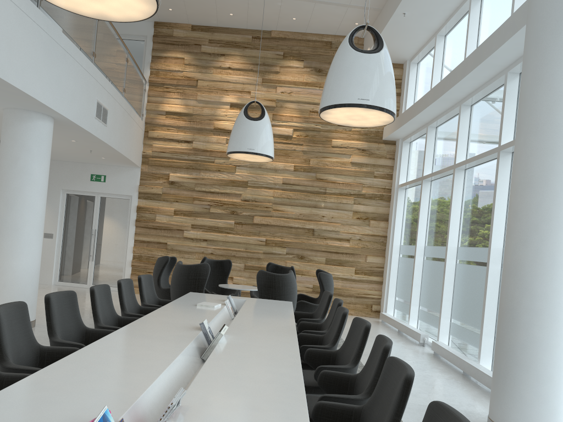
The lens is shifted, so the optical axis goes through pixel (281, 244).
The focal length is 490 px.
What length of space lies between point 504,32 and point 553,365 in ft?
13.5

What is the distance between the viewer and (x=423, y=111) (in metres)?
9.17

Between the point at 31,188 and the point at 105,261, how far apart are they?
5458 millimetres

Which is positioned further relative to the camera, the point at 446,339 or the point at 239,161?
the point at 239,161

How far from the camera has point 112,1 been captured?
3.27 m

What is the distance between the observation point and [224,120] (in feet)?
39.0

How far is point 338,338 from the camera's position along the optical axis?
187 inches

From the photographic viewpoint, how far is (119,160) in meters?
11.1

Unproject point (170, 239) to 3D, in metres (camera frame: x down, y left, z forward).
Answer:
(-0.13, 2.73, 11.95)

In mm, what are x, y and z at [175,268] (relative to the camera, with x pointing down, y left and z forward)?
(380, 1707, 7823)

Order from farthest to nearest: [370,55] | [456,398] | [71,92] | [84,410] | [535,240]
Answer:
[71,92] → [456,398] → [370,55] → [535,240] → [84,410]

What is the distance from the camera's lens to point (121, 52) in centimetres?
952

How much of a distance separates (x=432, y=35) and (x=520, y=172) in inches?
265

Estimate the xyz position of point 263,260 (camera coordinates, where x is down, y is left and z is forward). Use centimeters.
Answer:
(38, 43, 1186)

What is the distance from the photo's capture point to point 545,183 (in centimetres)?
432

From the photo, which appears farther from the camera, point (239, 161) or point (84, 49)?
point (239, 161)

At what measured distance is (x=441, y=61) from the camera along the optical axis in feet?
32.4

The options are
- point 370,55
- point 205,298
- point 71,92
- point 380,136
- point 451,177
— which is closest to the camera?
point 370,55

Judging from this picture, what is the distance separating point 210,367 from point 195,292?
4532 millimetres

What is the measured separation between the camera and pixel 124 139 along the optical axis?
10139mm

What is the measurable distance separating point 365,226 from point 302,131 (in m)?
2.76

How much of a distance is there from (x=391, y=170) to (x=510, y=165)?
201 inches

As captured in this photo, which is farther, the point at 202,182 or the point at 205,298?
the point at 202,182
